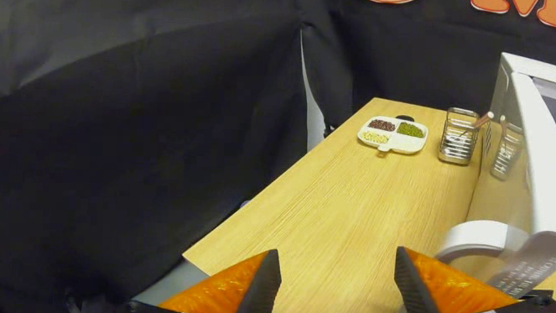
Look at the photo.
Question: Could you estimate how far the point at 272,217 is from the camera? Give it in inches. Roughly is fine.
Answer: Roughly 17 inches from the viewpoint.

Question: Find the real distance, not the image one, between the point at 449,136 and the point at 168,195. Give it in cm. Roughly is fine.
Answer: About 83 centimetres, straight-line.

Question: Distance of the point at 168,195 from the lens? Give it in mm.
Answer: About 829 millimetres from the camera.

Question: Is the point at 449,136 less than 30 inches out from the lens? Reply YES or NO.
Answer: YES

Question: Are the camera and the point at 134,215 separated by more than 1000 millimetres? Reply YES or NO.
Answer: NO

